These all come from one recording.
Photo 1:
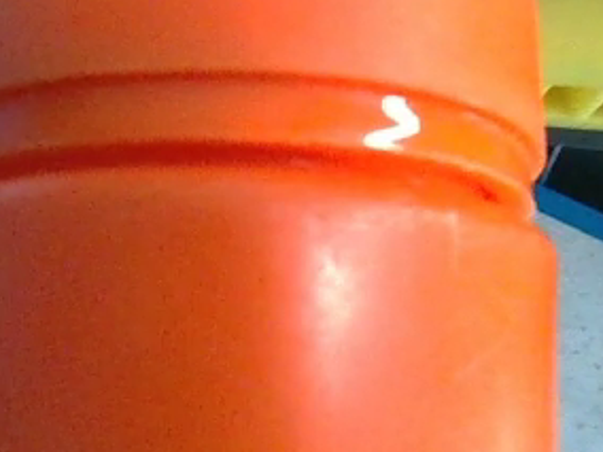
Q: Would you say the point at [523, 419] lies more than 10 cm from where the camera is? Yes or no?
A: no
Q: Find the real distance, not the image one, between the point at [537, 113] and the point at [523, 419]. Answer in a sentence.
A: Between the point at [537, 113] and the point at [523, 419], the distance is 2.3 cm.
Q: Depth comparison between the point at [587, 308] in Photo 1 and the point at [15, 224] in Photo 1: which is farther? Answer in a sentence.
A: Of the point at [587, 308] in Photo 1 and the point at [15, 224] in Photo 1, the one farther from the camera is the point at [587, 308] in Photo 1.
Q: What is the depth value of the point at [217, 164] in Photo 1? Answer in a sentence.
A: Relative to the camera, the point at [217, 164] in Photo 1 sits at a depth of 5.3 cm.
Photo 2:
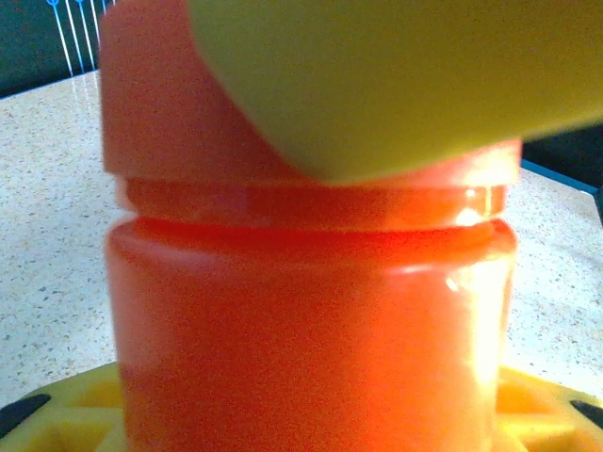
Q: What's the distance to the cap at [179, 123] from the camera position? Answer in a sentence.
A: In this image, the depth of the cap at [179, 123] is roughly 4.3 cm.
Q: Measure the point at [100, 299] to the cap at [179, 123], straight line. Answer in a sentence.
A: The actual distance between the point at [100, 299] and the cap at [179, 123] is close to 26.4 cm.
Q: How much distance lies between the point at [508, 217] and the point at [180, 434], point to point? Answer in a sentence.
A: The estimated distance from the point at [180, 434] to the point at [508, 217] is 47.5 cm.
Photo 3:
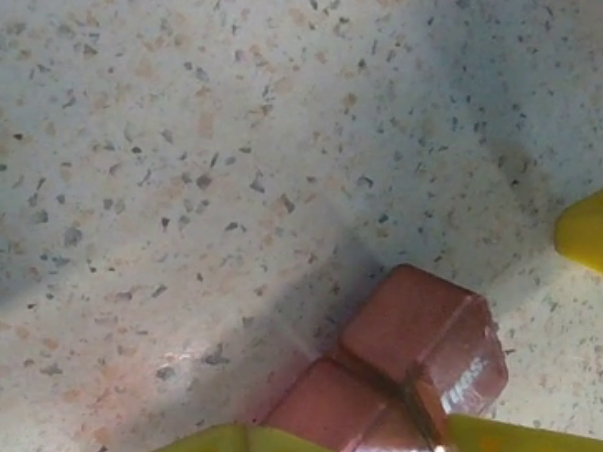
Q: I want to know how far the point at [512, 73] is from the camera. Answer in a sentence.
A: The distance between the camera and the point at [512, 73] comes out to 17.8 cm.
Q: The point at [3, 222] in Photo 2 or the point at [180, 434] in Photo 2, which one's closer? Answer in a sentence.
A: In the depth comparison of the point at [180, 434] in Photo 2 and the point at [3, 222] in Photo 2, the closer one is the point at [180, 434] in Photo 2.
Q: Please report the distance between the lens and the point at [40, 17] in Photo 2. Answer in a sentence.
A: The point at [40, 17] in Photo 2 is at a depth of 44.7 cm.
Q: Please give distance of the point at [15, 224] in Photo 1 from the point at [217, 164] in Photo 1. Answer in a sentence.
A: distance from the point at [15, 224] in Photo 1 to the point at [217, 164] in Photo 1 is roughly 1.3 cm
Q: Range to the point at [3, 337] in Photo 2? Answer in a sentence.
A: The distance from the camera to the point at [3, 337] in Photo 2 is 23.2 cm.
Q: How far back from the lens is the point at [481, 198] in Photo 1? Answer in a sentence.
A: In camera coordinates, the point at [481, 198] in Photo 1 has a depth of 6.1 cm.
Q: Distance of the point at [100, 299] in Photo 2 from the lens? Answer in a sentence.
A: The scene depth at the point at [100, 299] in Photo 2 is 26.3 cm.
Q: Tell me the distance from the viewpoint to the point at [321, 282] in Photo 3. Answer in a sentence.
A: The point at [321, 282] in Photo 3 lies at roughly 15.2 cm from the camera.
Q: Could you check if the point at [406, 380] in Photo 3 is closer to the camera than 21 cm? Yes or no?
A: yes
